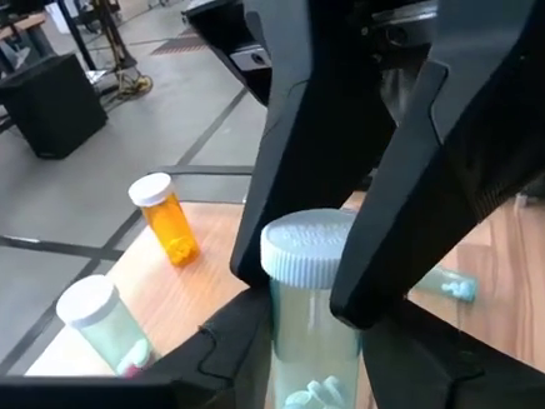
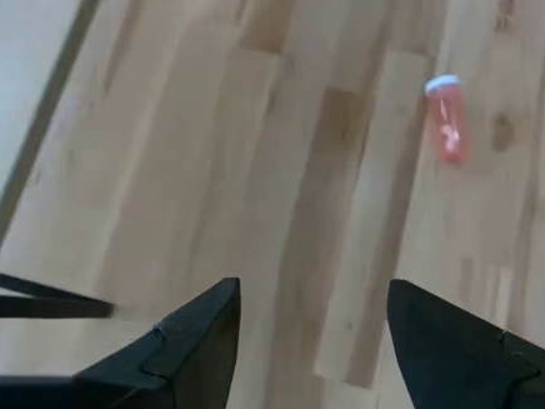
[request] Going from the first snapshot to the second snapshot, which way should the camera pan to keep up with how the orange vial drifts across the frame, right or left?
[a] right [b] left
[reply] a
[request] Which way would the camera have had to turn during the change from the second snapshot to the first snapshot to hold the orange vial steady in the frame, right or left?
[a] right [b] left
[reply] b
